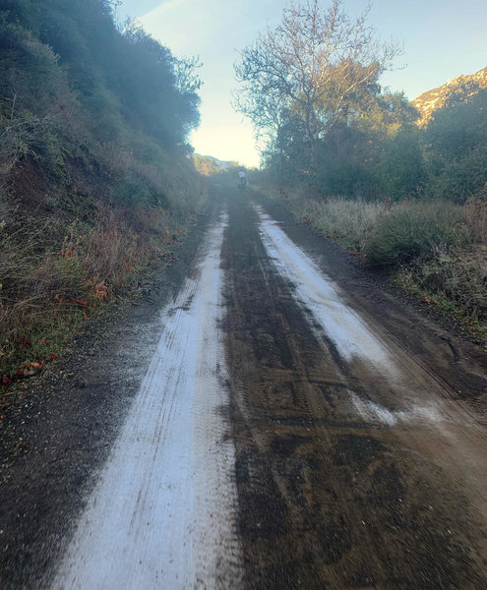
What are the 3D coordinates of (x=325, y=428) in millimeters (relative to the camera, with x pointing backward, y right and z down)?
(-2518, 649, 1059)

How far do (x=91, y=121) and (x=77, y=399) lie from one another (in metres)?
12.5

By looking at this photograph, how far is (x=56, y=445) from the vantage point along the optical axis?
7.81 ft

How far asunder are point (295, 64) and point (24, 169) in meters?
15.5

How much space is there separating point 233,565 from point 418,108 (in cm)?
3096

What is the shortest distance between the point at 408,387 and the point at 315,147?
17891 mm

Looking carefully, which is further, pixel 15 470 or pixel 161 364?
pixel 161 364

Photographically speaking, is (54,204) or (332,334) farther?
(54,204)

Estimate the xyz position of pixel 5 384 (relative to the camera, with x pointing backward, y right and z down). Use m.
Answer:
(-3.00, -2.25, 0.85)

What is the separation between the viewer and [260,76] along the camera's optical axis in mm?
17375

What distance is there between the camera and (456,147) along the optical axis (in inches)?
342

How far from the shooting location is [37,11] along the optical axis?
11.4 m

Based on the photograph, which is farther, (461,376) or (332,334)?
(332,334)

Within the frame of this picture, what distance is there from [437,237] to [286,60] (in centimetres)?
1537

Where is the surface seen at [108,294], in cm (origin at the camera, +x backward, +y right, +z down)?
(-507, -216, -1)

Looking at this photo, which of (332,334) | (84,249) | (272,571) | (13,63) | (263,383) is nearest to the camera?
(272,571)

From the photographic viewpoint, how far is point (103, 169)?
947cm

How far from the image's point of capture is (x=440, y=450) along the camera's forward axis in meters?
2.30

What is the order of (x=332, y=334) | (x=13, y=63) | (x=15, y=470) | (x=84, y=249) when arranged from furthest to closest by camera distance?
(x=13, y=63) > (x=84, y=249) > (x=332, y=334) > (x=15, y=470)

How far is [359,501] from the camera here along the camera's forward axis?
1.95m

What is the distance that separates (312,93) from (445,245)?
1514 cm

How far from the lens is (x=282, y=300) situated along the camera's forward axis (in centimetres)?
504

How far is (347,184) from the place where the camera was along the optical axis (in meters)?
13.3
